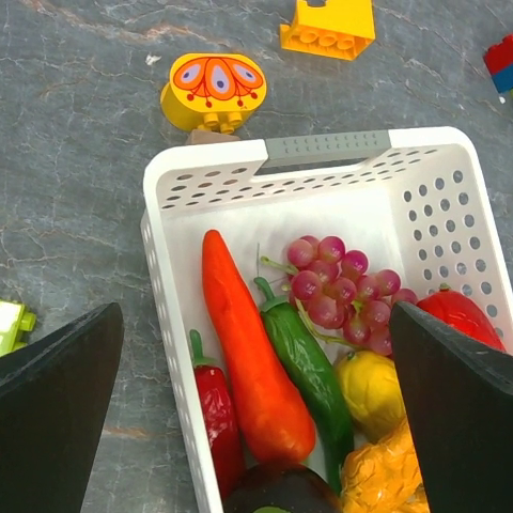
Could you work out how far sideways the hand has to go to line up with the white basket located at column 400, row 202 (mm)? 107 right
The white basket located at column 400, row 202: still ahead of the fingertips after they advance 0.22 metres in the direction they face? no
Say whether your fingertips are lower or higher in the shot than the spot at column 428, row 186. lower
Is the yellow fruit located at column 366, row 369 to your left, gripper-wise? no
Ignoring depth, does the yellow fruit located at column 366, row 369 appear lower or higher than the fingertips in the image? lower
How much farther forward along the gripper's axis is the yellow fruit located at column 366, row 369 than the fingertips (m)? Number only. 0.050
